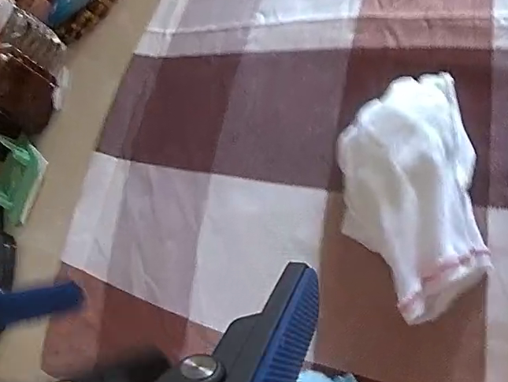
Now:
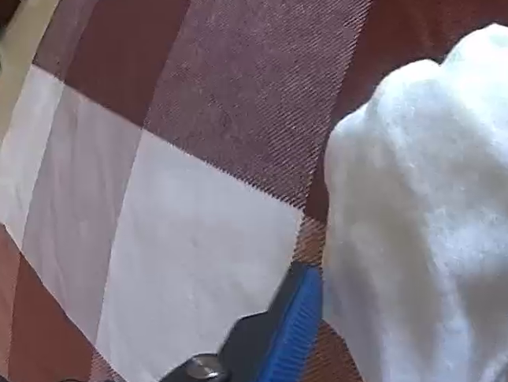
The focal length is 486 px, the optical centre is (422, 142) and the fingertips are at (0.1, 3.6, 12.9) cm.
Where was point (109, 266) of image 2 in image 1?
[196, 261]
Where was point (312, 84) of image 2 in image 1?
[320, 128]
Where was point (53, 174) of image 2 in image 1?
[134, 219]
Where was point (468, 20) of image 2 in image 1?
[395, 78]
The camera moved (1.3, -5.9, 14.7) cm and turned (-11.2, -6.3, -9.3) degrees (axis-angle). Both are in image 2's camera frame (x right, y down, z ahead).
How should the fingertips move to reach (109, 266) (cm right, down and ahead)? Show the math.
Same point in image 1: (196, 261)
Lens distortion: too large to triangulate
Depth ≈ 17.9 cm
Right of the camera ≈ -14.0 cm
Down from the camera ≈ 5.5 cm
From the fingertips = (right, down, depth) - fingertips = (-14.0, 5.5, 17.9) - (0.1, 3.6, 12.9) = (-14.1, 1.9, 5.0) cm
Between the fingers? no
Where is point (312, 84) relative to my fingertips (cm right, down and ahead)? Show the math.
Same point in image 1: (320, 128)
Lens distortion: small
Corrected for the turn = (320, 128) rotated by (11.2, 6.3, 9.3) degrees = (384, 20)
Disparity in x = 384 - 312 = 72 px
Pixels from centre = 384 - 422 = -38 px
Depth = (focal length * move right - pixels from centre * move ahead) / disparity = (486 * 1.3 - (-38) * 14.7) / 72 = (631.8 - (-558.6)) / 72 = 1190.4 / 72 = 16.5 cm
Right of the camera = (x - centre x) * depth / focal length = (312 - 422) * 16.5 / 486 = -3.7 cm
Down from the camera = (y - centre y) * depth / focal length = (84 - 142) * 16.5 / 486 = -2.0 cm
From the fingertips = (right, down, depth) - fingertips = (-3.7, -2.0, 16.5) - (0.1, 3.6, 12.9) = (-3.8, -5.6, 3.6) cm
Between the fingers? no
